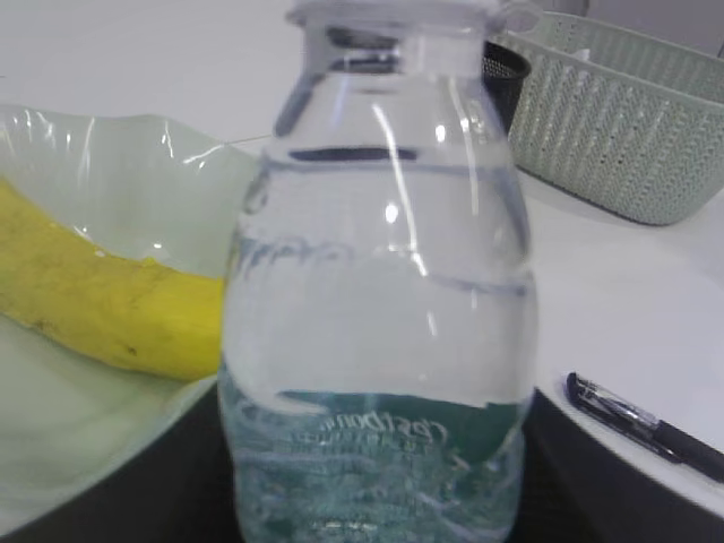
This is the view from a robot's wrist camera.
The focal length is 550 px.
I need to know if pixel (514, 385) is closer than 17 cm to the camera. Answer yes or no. yes
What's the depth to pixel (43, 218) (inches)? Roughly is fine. about 10 in
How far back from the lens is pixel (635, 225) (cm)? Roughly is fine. about 39 cm
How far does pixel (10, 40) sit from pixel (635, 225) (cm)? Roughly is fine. about 55 cm
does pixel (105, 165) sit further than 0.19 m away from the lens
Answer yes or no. yes
